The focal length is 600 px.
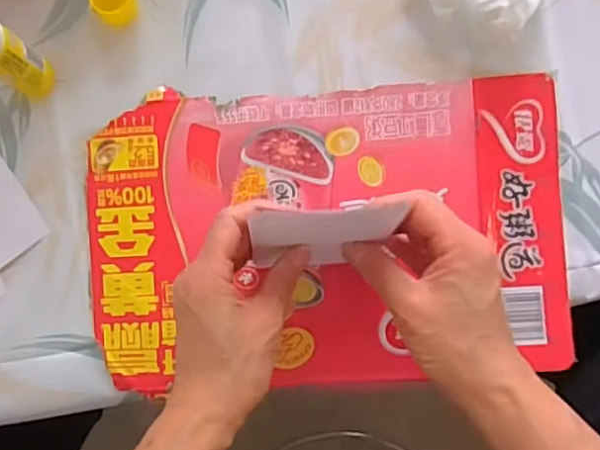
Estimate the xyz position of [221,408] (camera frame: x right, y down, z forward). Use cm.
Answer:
(-4.2, 9.6, 30.8)

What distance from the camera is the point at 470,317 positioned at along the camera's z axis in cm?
32.6

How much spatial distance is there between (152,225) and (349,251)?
14.0 centimetres

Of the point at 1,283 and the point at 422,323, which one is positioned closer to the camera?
the point at 422,323

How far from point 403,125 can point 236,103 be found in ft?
0.379

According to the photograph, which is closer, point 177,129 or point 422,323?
point 422,323

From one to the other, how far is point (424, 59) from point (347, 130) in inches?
2.77

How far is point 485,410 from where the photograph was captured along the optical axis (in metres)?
0.319

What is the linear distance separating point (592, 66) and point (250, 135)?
0.230m

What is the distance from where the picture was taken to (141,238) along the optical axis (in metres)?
0.413

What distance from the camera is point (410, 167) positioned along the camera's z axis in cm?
42.4

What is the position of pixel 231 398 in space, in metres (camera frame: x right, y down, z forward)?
(-0.037, 0.091, 0.312)

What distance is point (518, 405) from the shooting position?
1.027 ft

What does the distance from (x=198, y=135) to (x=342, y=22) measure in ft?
0.416

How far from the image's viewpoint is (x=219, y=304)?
1.050 feet

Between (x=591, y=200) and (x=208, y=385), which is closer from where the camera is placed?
(x=208, y=385)

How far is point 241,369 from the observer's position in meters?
0.319

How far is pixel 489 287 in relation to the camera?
1.080 feet

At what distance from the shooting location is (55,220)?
41.7 centimetres

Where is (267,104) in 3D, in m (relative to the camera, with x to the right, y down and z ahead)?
(-0.024, -0.084, 0.420)

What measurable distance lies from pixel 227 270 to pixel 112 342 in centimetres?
13.7
